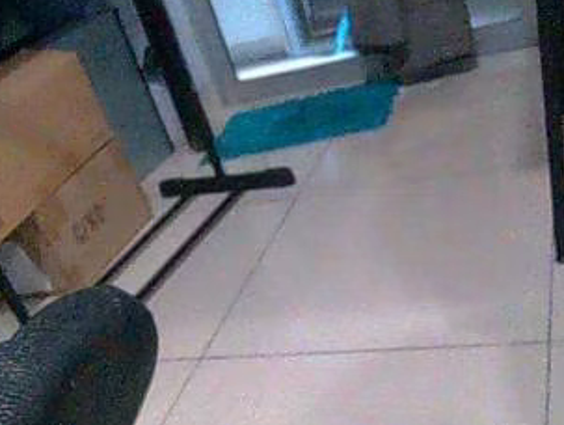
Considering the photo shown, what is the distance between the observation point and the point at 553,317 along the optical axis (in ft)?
3.381

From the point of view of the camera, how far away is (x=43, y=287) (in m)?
1.486

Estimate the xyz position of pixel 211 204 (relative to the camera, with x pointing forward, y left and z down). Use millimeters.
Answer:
(1657, 151, -16)

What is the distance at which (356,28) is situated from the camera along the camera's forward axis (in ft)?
5.966

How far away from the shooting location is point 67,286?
146.7cm

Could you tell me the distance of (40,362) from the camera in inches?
2.93

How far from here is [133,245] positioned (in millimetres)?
1590

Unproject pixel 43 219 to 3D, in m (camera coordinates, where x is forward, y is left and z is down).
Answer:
(1.417, 0.434, 0.014)

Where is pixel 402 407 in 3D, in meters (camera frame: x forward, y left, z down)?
(0.977, -0.159, 0.256)

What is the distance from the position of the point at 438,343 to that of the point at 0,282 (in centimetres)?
68.1

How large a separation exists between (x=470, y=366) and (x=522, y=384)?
0.080 m

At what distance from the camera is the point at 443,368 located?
1014mm

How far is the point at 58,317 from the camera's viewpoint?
8.9 cm

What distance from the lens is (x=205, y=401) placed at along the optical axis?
1105mm
